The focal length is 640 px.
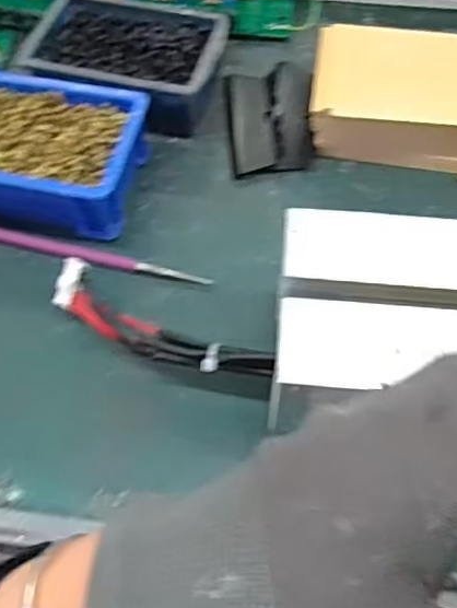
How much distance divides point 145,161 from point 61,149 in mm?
70

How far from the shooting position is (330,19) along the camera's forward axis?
0.55m

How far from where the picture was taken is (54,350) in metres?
0.41

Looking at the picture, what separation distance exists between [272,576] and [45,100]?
14.96 inches

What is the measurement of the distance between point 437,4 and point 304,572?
562 mm

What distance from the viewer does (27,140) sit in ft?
1.44

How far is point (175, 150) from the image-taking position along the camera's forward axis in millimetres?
488

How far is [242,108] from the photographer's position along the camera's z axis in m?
0.49

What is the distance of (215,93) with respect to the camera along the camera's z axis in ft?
1.68

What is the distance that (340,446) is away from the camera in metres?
0.19

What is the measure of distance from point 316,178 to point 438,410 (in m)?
0.32

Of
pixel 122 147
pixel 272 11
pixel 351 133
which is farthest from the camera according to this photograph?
pixel 272 11

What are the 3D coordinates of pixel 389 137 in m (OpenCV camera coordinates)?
(0.118, -0.122, 0.457)

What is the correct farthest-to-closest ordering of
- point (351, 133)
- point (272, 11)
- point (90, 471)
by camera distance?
point (272, 11) > point (351, 133) > point (90, 471)

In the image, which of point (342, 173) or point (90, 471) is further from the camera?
point (342, 173)

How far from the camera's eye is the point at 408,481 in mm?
170

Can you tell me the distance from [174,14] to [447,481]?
43.7cm

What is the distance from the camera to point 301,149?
478 mm

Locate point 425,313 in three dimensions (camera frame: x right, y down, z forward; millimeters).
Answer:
(98, 4, 320)

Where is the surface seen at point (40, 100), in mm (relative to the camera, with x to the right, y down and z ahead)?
(-135, -147, 450)

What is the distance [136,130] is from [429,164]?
0.21m

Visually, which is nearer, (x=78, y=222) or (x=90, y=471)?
(x=90, y=471)
